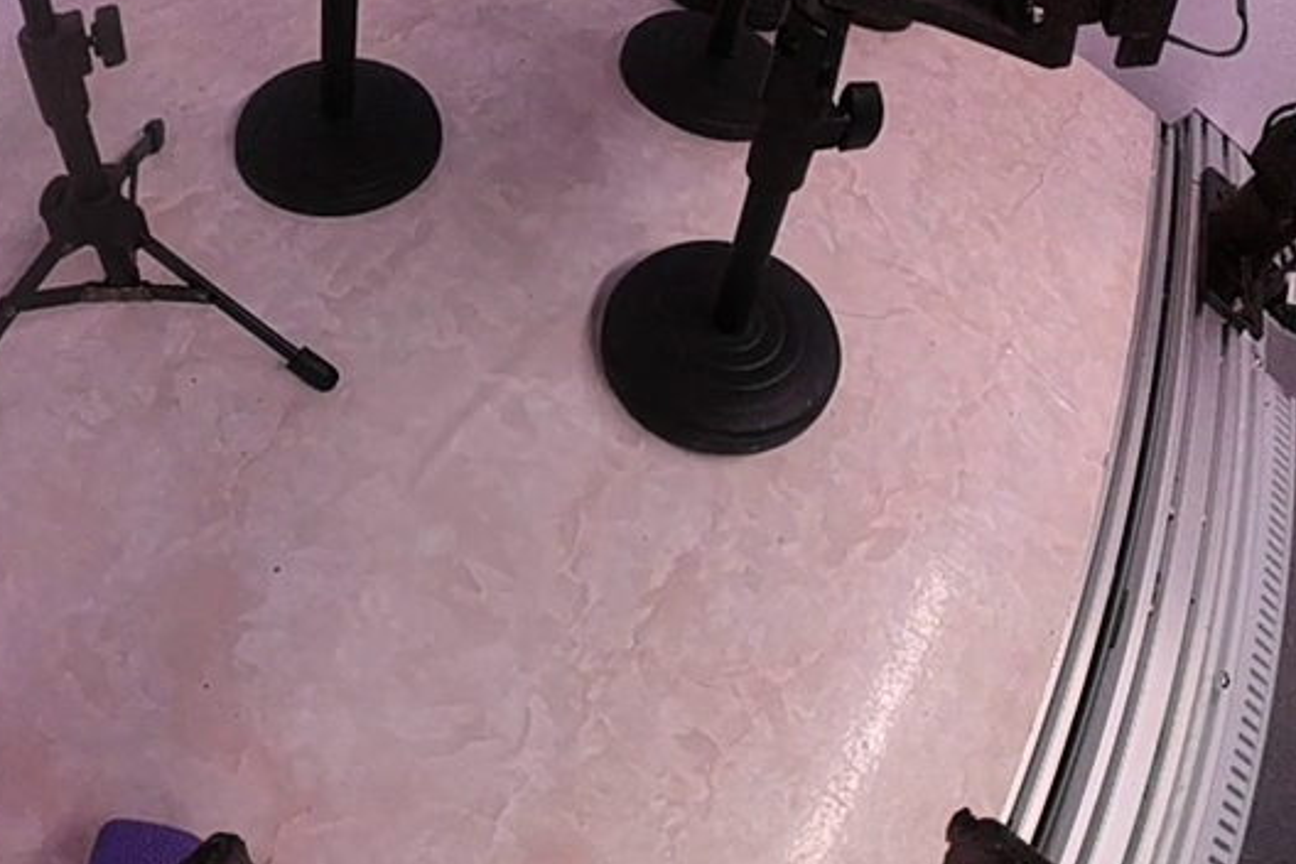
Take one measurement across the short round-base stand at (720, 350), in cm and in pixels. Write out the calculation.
Physical size ≈ 11.4 cm
Edges: (604, 312), (832, 388)
Size in pixels = √((832 − 604)² + (388 − 312)²) = 240 px
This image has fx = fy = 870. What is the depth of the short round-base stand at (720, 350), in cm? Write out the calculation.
Distance from the camera = focal length × physical size / size in pixels = 870 × 11.4 / 240 = 41.3 cm
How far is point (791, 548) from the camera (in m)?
0.375
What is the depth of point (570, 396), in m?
0.385
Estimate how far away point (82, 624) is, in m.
0.296
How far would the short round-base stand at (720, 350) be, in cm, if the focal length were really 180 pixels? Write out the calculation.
Distance from the camera = focal length × physical size / size in pixels = 180 × 11.4 / 240 = 8.6 cm
